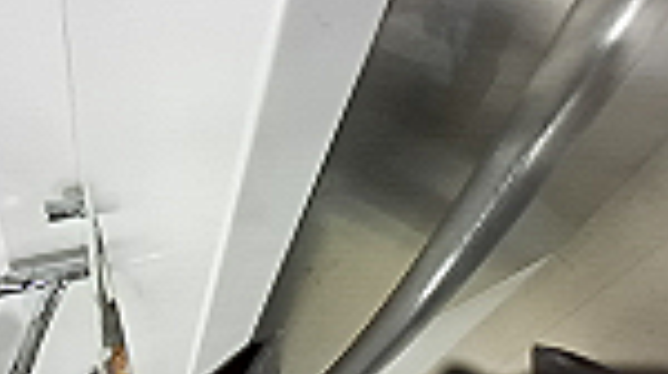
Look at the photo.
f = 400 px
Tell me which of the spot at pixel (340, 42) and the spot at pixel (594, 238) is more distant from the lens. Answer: the spot at pixel (594, 238)
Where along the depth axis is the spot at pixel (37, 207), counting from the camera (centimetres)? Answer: 88.1 centimetres
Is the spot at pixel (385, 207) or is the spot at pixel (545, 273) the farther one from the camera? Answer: the spot at pixel (545, 273)
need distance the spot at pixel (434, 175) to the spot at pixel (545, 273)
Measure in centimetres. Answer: 84.7 centimetres
